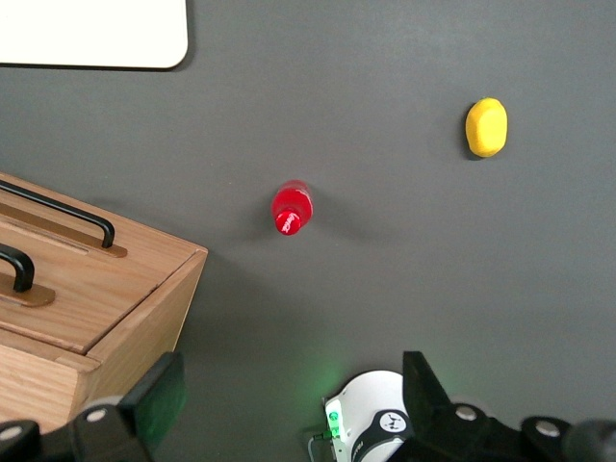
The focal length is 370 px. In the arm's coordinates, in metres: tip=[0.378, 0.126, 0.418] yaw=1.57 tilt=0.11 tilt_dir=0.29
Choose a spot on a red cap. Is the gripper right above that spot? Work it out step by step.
Red cap: at (289, 225)
Spot straight below the gripper: (297, 228)
Offset right in the picture: about -0.008 m
Offset up in the picture: about 0.004 m
Picture right, in the arm's axes = (cos(yaw), sin(yaw)) = (cos(1.57), sin(1.57)) = (0.001, 1.000)
Picture up, in the arm's axes = (-sin(yaw), cos(yaw)) = (-1.000, 0.001)
Move = offset right * picture right + offset up * picture up = -0.008 * (0.001, 1.000) + 0.004 * (-1.000, 0.001) = (-0.004, -0.008) m
New position = tip + move = (0.378, 0.126) + (-0.004, -0.008) = (0.374, 0.118) m
Length of the move = sqrt((-0.004)^2 + (-0.008)^2) = 0.009 m
Lined up (within 0.02 m)? 0.009 < 0.02, so yes
